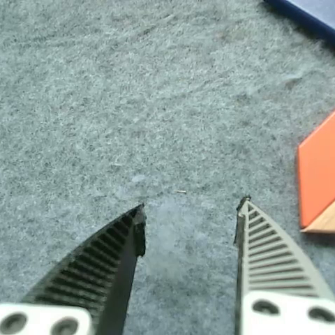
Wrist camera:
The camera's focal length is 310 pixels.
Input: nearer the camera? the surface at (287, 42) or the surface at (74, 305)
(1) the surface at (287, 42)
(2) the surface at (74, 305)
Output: 2
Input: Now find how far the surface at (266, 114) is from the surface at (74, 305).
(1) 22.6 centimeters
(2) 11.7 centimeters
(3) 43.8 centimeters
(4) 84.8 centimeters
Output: 2
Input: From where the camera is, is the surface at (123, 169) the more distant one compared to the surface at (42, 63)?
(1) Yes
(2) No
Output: 2
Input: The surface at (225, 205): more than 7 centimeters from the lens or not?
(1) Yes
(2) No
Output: 1
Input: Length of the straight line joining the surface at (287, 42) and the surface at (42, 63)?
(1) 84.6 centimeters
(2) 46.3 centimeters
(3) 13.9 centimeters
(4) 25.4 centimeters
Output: 3
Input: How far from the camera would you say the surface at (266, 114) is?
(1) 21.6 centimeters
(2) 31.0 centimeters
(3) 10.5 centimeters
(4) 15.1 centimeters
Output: 4
